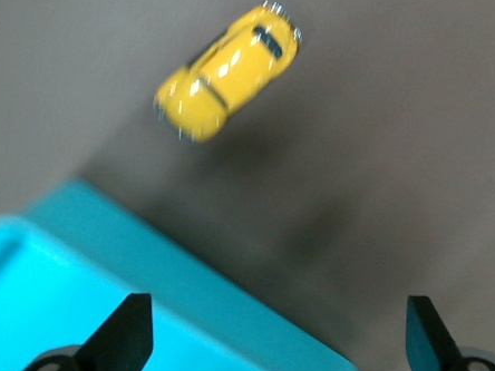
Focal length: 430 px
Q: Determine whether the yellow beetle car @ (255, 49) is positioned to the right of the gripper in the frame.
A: no
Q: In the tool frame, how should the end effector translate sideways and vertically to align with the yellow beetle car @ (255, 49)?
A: left by 2.3 centimeters, up by 11.1 centimeters
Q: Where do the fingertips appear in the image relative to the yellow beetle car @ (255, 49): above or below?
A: below
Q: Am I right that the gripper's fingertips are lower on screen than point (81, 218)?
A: yes
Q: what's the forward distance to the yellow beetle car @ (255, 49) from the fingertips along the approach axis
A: 12.4 centimeters
